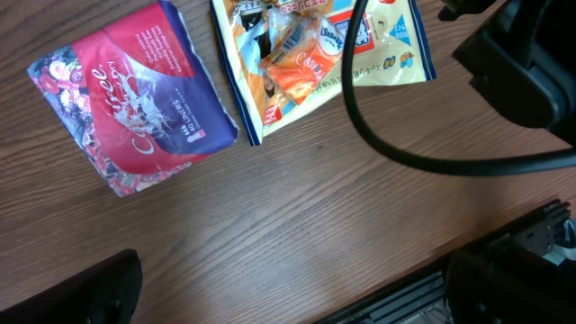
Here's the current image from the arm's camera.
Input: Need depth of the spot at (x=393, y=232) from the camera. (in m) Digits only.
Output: 0.416
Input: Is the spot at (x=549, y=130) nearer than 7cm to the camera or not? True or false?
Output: false
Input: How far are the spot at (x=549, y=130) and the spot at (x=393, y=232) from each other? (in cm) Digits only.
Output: 30.0
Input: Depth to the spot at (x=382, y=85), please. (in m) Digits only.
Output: 0.354
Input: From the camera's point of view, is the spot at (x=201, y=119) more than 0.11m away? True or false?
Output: true
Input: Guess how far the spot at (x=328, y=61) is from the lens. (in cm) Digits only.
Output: 28.6
